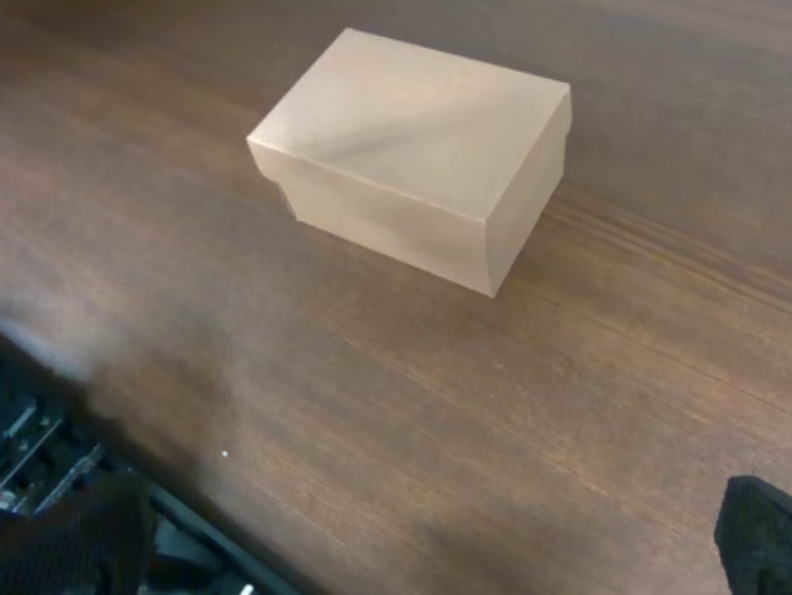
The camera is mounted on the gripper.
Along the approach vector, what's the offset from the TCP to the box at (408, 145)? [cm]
Approx. 33.8cm.
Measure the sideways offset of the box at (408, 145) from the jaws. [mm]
Left: 22mm.
